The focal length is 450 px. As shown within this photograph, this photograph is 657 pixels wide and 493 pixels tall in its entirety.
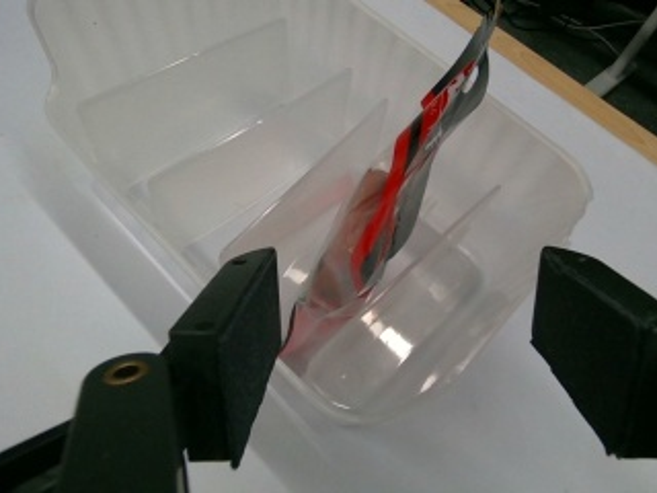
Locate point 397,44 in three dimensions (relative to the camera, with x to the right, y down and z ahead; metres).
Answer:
(0.035, -0.103, 0.223)

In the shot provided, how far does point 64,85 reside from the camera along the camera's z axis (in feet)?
0.75

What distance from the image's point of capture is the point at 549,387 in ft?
0.76

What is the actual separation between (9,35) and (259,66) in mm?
179

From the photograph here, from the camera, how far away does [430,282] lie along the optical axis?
0.830 feet

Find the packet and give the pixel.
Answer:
(387, 220)

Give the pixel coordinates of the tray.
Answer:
(120,185)

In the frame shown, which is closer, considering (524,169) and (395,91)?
(524,169)

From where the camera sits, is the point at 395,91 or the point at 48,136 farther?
the point at 48,136

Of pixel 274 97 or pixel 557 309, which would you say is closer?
pixel 557 309

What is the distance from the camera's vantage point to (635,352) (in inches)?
2.53

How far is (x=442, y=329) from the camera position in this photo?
0.24 m

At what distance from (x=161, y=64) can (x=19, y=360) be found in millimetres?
167

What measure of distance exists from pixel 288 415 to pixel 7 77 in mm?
274

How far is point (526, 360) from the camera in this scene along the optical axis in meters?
0.24

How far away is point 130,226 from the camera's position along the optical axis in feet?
0.83

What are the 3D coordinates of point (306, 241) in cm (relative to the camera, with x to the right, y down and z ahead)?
(-1.1, -0.3, 25.4)

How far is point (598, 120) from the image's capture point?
0.37 meters

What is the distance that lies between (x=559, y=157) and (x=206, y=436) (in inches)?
7.26
